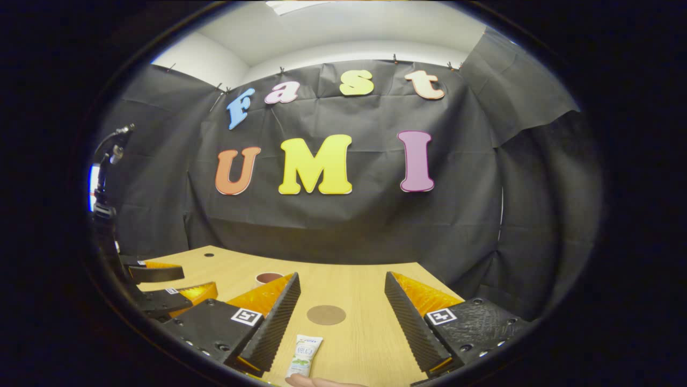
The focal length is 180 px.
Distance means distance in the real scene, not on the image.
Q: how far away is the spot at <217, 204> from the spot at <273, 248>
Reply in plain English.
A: It comes to 460 millimetres.
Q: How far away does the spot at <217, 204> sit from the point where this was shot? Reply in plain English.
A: 798 millimetres.
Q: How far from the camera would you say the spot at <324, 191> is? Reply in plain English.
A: The spot at <324, 191> sits about 772 millimetres away.
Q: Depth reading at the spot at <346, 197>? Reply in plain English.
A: That's 759 millimetres.
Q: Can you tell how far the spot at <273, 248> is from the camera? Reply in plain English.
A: Its depth is about 771 millimetres.
